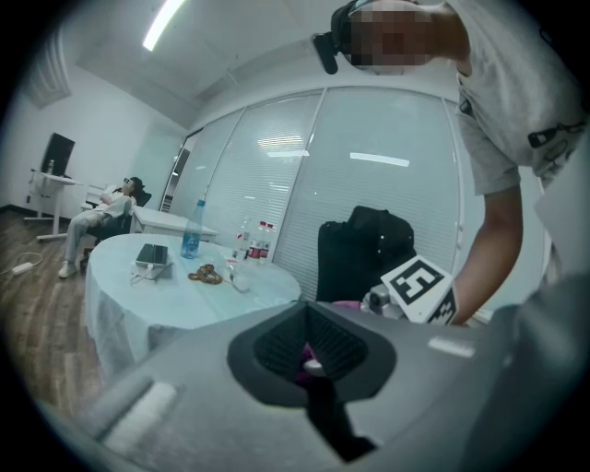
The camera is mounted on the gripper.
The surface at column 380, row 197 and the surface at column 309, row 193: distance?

I'd say 46.2 cm.

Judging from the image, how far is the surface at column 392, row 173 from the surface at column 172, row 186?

About 380.3 cm.

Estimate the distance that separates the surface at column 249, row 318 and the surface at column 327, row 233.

approx 57.5 cm

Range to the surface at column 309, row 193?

93.6 cm.

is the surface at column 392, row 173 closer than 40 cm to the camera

no

